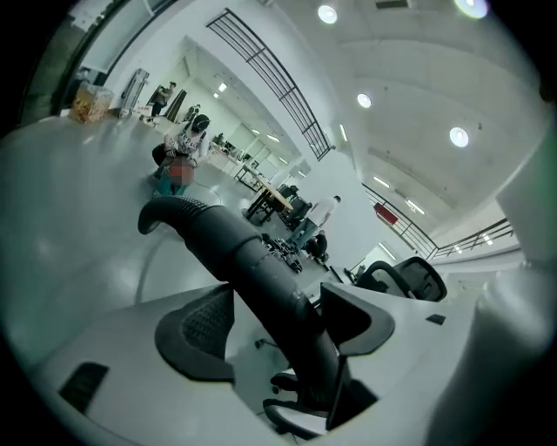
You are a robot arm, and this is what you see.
**How far away from the viewer does the spot at x=315, y=166 sit? Round it. Use a full sentence.**
The distance from the camera to the spot at x=315, y=166 is 5.4 m.

**Find the real distance, not the image one, between the spot at x=296, y=98 and the spot at x=238, y=339. Round it. Use a full sentence.**
From the spot at x=296, y=98 to the spot at x=238, y=339 it is 5.7 m.

**Of the spot at x=238, y=339 and the spot at x=296, y=98, which sits deeper in the scene? Use a full sentence.**
Between the spot at x=238, y=339 and the spot at x=296, y=98, the one lying at greater depth is the spot at x=296, y=98.

**What is the depth value of the spot at x=305, y=127? Round it. Use a full sentence.**
The spot at x=305, y=127 appears at a camera distance of 4.4 m.

